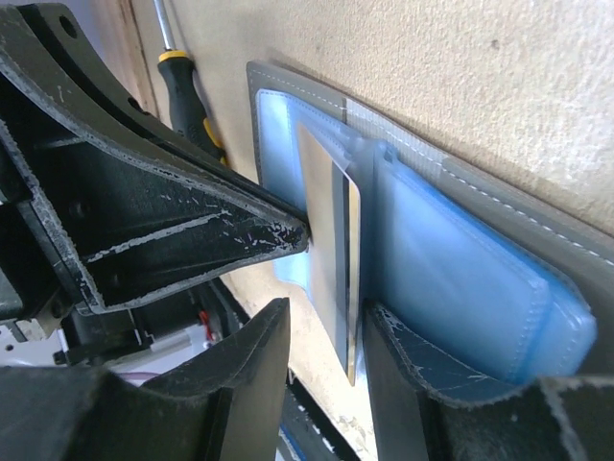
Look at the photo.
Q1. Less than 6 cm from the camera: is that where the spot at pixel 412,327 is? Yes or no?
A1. no

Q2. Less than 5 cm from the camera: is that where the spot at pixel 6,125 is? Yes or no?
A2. no

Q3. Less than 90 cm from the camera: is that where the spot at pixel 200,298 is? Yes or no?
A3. yes

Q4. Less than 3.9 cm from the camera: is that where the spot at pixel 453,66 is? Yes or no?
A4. no

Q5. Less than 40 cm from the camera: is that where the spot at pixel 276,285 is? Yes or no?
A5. yes

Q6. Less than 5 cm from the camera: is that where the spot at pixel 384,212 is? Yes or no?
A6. no

